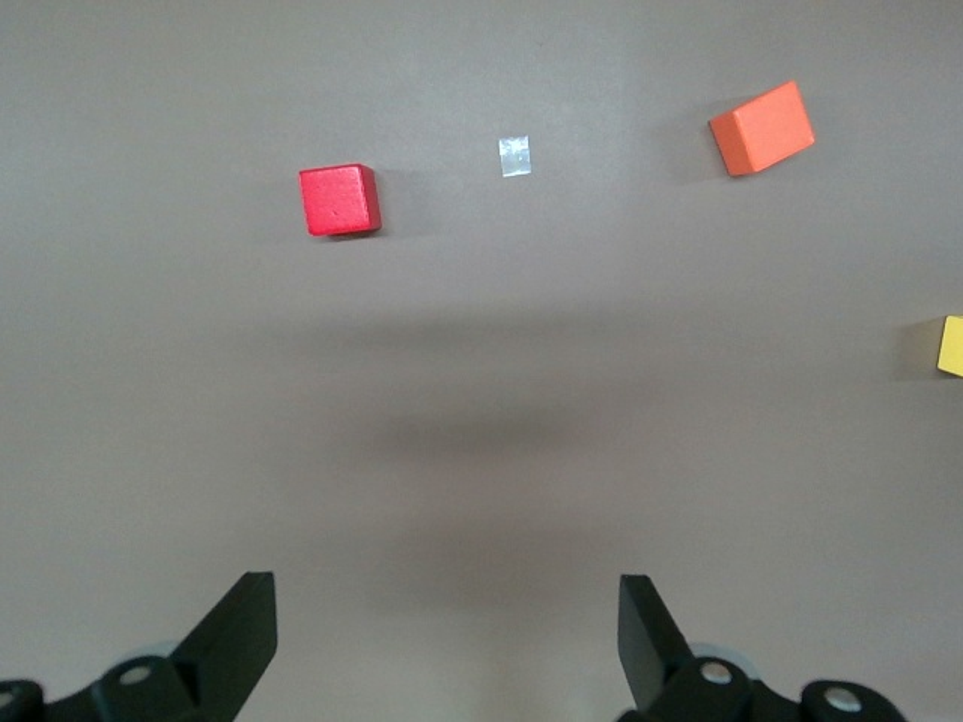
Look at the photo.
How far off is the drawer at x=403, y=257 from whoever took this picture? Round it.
This photo doesn't show any drawer.
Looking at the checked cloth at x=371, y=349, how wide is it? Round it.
No checked cloth in view, so I can't say.
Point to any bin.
I'd need a view that shows the bin, and this one doesn't.
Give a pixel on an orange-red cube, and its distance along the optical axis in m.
x=762, y=128, 0.44 m
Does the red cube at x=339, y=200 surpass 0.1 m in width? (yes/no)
No.
